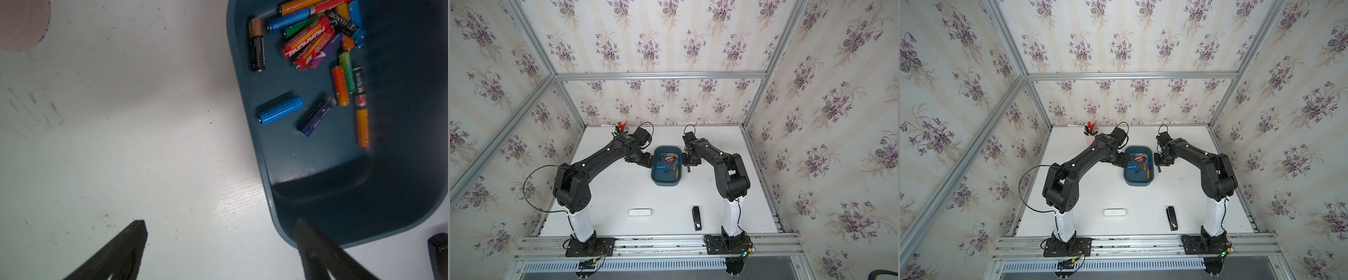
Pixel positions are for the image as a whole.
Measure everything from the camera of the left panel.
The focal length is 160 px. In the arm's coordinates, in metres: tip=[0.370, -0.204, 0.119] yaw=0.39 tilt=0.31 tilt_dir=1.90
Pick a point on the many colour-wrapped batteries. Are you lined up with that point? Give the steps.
Many colour-wrapped batteries: pixel (314, 43)
Where the gripper would land: (220, 166)
Error right in the image ≈ 0.099 m
Error up in the image ≈ 0.130 m
Image right, in the arm's axes = (cos(yaw), sin(yaw)) = (cos(0.39), sin(0.39)) = (0.925, 0.380)
Image up, in the arm's axes = (-sin(yaw), cos(yaw)) = (-0.380, 0.925)
Move = error right · image right + error up · image up = 0.099 · (0.925, 0.380) + 0.130 · (-0.380, 0.925) = (0.042, 0.158) m
Goal = tip + move = (0.370, -0.204) + (0.042, 0.158) = (0.412, -0.046) m
Length of the move = √(0.042² + 0.158²) = 0.163 m
Lined up (within 0.02 m)? 0.163 ≥ 0.02, so no
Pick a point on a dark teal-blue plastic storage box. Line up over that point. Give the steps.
Dark teal-blue plastic storage box: pixel (315, 169)
Where the gripper would land: (220, 166)
Error right in the image ≈ 0.122 m
Error up in the image ≈ -0.006 m
Image right, in the arm's axes = (cos(yaw), sin(yaw)) = (cos(0.39), sin(0.39)) = (0.925, 0.380)
Image up, in the arm's axes = (-sin(yaw), cos(yaw)) = (-0.380, 0.925)
Move = error right · image right + error up · image up = 0.122 · (0.925, 0.380) + (-0.006) · (-0.380, 0.925) = (0.115, 0.041) m
Goal = tip + move = (0.370, -0.204) + (0.115, 0.041) = (0.485, -0.163) m
Length of the move = √(0.115² + 0.041²) = 0.122 m
Lined up before the move (within 0.02 m)? 0.122 ≥ 0.02, so no
